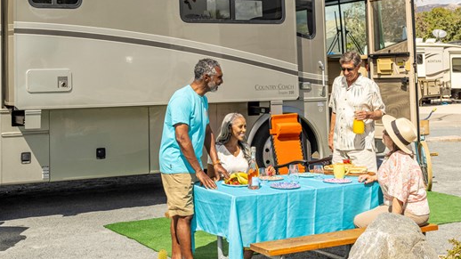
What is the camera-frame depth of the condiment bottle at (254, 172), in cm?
537.5
